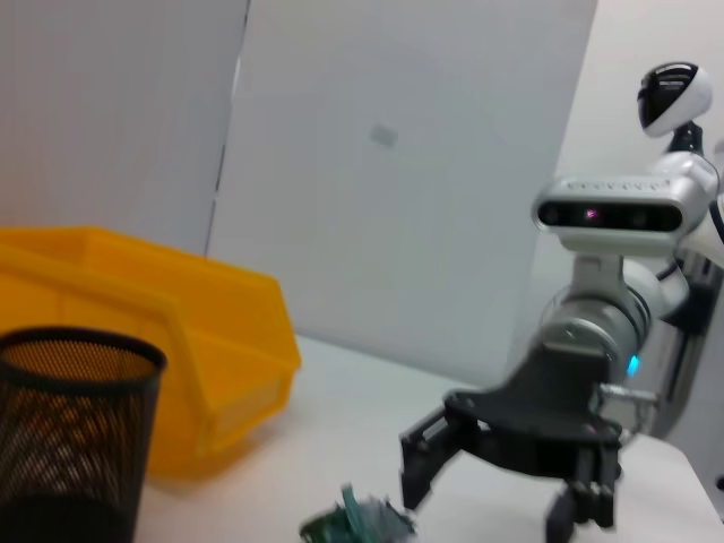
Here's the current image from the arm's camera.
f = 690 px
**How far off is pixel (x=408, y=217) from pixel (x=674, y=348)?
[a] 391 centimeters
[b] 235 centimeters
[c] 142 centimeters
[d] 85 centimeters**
[c]

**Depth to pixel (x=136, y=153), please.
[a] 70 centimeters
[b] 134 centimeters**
[a]

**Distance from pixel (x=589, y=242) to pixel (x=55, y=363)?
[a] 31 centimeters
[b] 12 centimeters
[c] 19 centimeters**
[a]

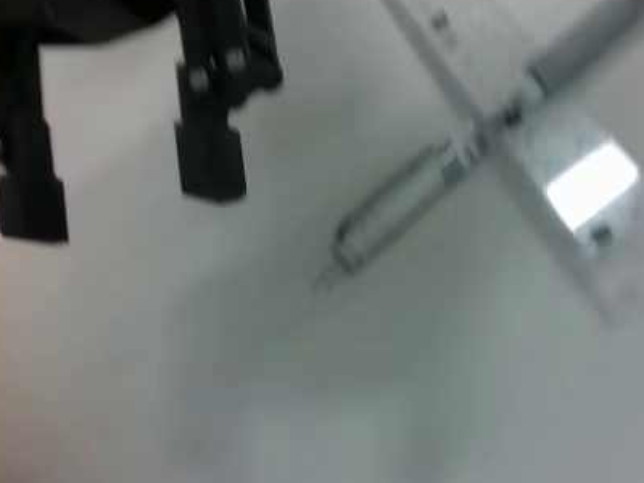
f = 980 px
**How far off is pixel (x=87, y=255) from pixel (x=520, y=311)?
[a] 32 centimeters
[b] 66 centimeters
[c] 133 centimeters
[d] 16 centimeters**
[d]

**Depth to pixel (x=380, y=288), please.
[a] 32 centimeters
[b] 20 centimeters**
[a]

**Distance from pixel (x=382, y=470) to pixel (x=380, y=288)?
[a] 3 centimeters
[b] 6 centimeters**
[b]

